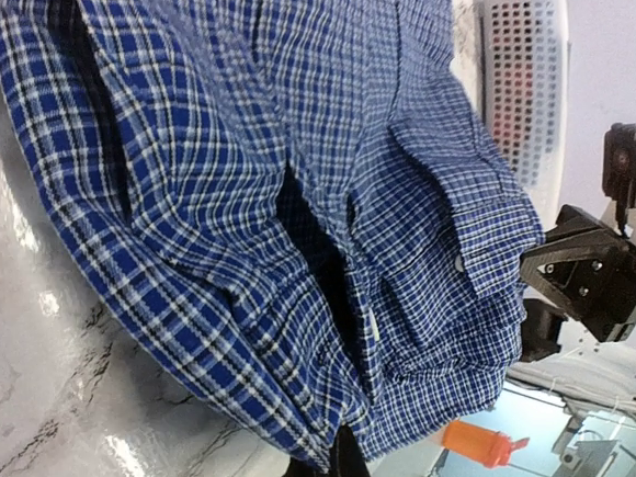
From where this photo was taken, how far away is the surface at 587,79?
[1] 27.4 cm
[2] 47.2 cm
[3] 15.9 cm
[2] 47.2 cm
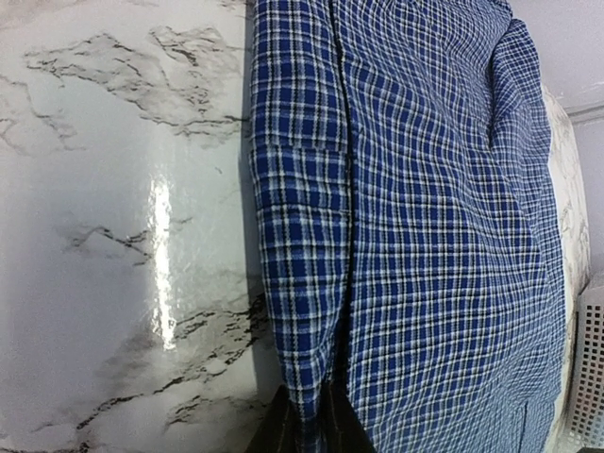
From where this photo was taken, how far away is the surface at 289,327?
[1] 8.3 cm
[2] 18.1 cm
[1] 8.3 cm
